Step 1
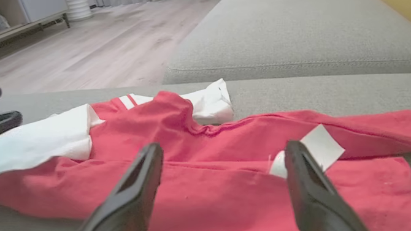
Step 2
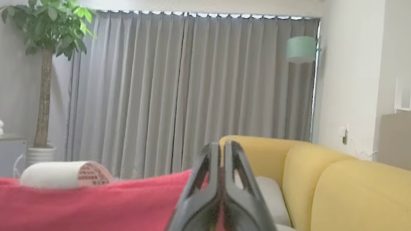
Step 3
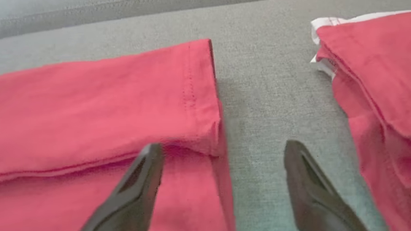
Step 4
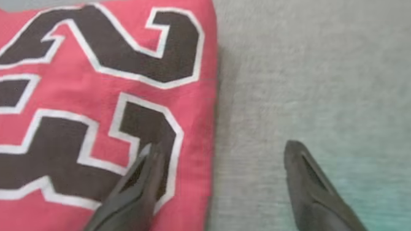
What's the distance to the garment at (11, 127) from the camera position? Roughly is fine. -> 4 in.
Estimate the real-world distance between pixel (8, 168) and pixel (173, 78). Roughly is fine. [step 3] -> 4 in.
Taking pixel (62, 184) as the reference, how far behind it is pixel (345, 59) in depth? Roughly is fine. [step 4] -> 2 in.
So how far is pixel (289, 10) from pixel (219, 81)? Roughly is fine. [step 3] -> 5 in.
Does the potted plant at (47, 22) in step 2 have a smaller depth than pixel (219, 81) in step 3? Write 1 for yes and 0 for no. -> 0
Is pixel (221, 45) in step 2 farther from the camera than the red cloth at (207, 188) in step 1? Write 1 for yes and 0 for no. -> 1
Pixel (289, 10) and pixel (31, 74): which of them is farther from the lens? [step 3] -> Pixel (289, 10).
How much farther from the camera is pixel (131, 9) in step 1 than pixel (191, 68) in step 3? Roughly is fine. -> 129 in.
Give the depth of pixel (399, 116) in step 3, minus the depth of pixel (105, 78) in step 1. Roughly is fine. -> -59 in.
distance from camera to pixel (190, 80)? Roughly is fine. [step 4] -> 5 in.
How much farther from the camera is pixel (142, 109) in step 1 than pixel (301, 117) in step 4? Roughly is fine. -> 5 in.
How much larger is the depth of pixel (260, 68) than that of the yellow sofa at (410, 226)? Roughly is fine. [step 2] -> 116 in.
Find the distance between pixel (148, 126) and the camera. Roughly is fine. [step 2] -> 143 in.
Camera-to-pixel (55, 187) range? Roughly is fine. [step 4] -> 3 in.
